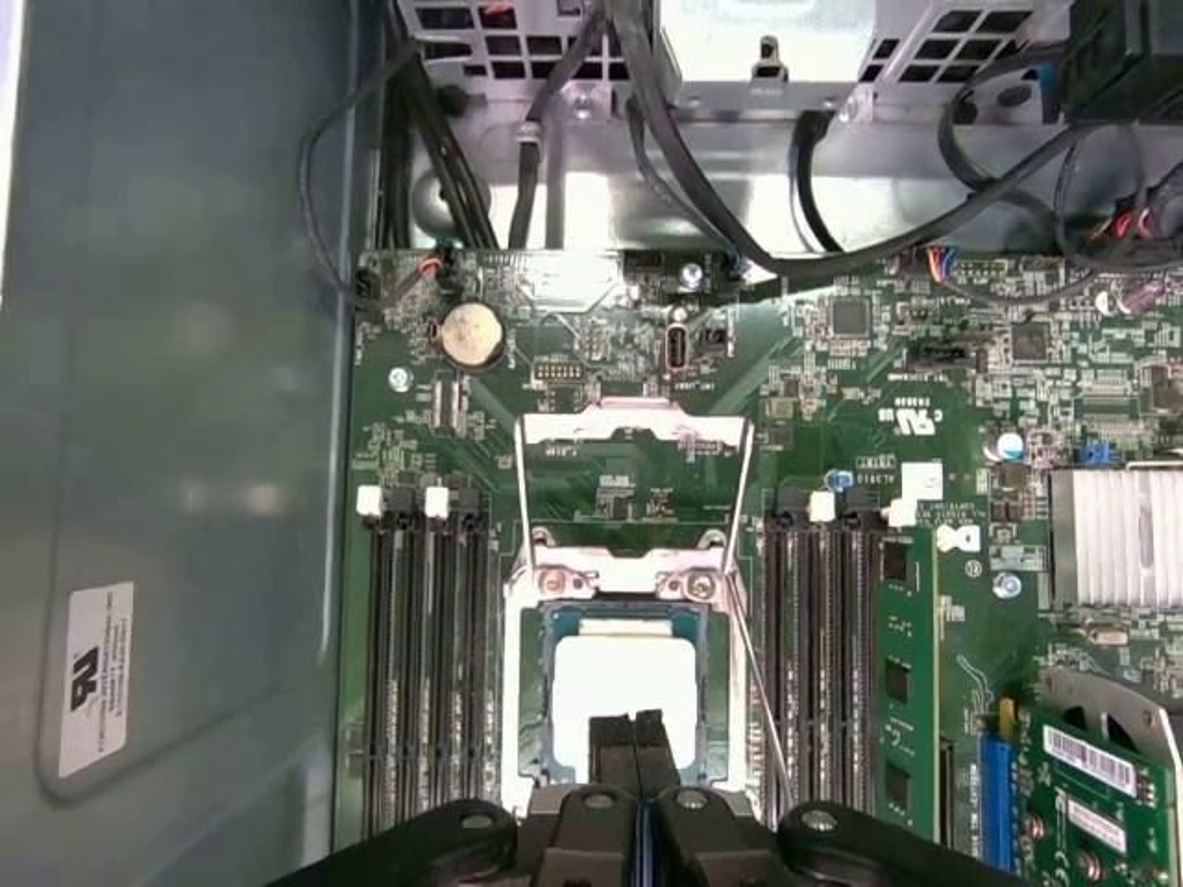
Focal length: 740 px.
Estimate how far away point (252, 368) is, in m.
0.180
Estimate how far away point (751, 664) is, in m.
0.228
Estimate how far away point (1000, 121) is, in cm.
26.1
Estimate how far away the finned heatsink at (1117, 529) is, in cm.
22.5
